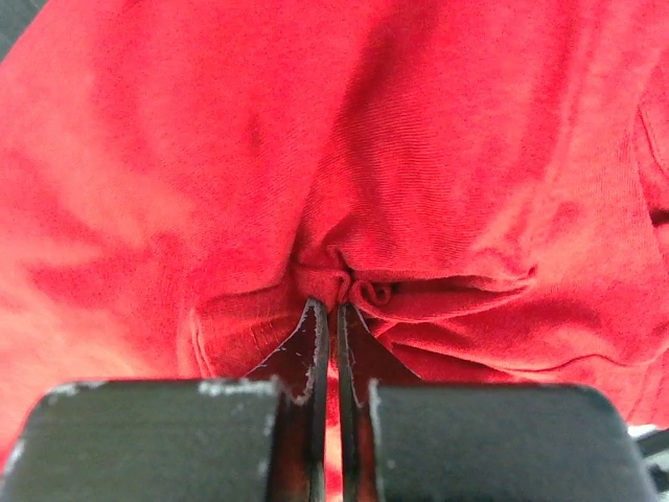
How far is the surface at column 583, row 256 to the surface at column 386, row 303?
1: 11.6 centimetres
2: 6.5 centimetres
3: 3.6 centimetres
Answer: 2
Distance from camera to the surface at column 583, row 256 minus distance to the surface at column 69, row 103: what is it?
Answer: 2.2 centimetres
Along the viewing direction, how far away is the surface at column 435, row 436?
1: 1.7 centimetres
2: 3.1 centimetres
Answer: 2
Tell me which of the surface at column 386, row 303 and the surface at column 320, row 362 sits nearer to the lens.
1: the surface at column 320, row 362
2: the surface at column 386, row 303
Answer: 1
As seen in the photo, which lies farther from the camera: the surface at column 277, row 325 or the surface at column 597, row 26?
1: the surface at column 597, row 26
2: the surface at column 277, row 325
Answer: 2
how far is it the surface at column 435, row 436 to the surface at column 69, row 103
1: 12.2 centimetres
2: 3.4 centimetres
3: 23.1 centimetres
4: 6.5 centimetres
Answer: 1
